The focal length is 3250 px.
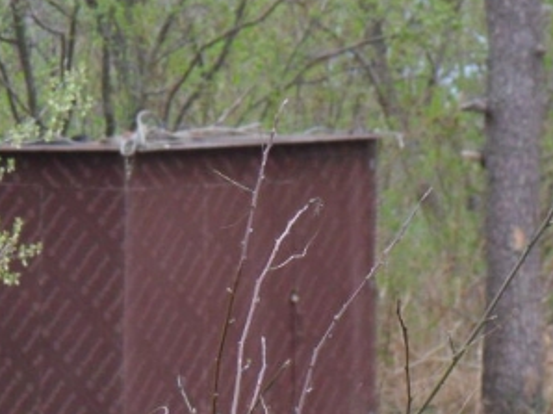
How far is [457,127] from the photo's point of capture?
2620 centimetres

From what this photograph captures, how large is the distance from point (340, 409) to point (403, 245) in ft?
10.6

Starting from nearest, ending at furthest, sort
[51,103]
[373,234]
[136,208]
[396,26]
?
[51,103] → [136,208] → [373,234] → [396,26]

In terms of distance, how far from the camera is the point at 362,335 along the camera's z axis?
21.1m

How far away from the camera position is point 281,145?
19.6 meters

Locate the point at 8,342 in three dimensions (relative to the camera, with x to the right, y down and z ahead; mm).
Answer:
(-1476, 746, 17858)

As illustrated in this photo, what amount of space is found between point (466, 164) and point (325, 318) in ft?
20.0

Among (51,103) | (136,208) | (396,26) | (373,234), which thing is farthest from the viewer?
(396,26)

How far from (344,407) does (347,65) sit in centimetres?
545

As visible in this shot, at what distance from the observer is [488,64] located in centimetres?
2278

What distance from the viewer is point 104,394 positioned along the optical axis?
58.0ft

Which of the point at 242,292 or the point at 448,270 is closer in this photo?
the point at 242,292

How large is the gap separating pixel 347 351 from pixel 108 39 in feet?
10.3

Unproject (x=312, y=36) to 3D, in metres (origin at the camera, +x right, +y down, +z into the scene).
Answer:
(0.28, -1.33, 25.28)

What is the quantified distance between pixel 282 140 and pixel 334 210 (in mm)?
2271

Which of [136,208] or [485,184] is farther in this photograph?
[485,184]

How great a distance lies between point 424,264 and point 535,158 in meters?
1.74

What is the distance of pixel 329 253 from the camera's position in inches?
803

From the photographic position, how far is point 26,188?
58.2 feet

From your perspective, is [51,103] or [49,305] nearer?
[51,103]

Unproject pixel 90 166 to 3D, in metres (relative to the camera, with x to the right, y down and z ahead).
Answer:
(-1.01, -0.22, 17.67)

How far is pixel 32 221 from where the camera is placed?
1776 centimetres

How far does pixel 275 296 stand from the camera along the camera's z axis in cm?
1940
